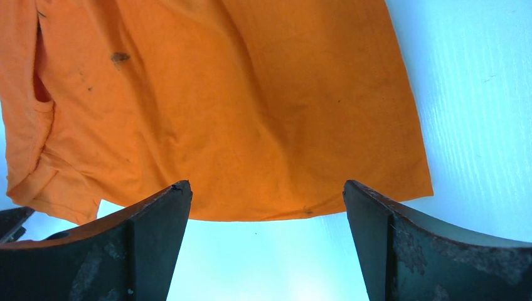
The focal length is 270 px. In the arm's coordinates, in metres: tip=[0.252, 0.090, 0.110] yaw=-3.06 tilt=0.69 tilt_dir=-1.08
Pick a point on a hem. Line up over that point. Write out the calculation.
Hem: at (282, 213)
Where the gripper would land: (306, 142)
Gap right in the picture ≈ -0.022 m
Gap up in the picture ≈ -0.076 m
Picture right, in the arm's axes = (cos(yaw), sin(yaw)) = (cos(-3.06), sin(-3.06)) = (-0.997, -0.082)
Picture up, in the arm's axes = (-sin(yaw), cos(yaw)) = (0.082, -0.997)
Move = gap right * picture right + gap up * picture up = -0.022 * (-0.997, -0.082) + (-0.076) * (0.082, -0.997) = (0.016, 0.078) m
New position = tip + move = (0.252, 0.090) + (0.016, 0.078) = (0.268, 0.168) m
Length of the move = sqrt(0.016^2 + 0.078^2) = 0.080 m
Already lined up (within 0.02 m)? 0.080 >= 0.02, so no
